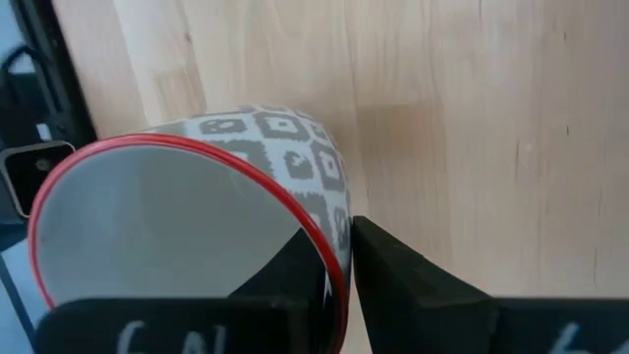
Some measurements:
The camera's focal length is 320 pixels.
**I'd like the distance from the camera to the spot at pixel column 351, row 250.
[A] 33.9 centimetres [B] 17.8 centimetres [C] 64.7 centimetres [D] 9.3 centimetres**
[D]

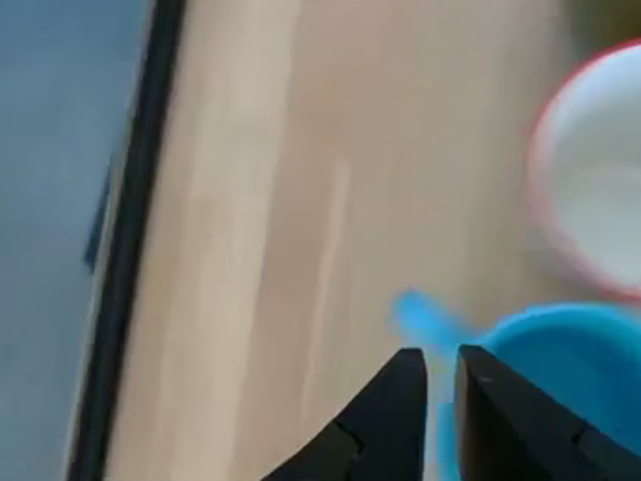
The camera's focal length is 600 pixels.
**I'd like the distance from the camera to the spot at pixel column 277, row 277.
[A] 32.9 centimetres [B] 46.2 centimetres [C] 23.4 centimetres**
[B]

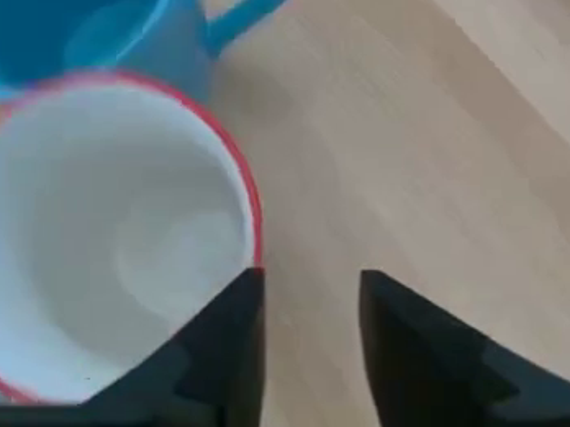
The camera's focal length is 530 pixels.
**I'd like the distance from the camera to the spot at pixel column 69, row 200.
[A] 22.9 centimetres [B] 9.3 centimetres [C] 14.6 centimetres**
[C]

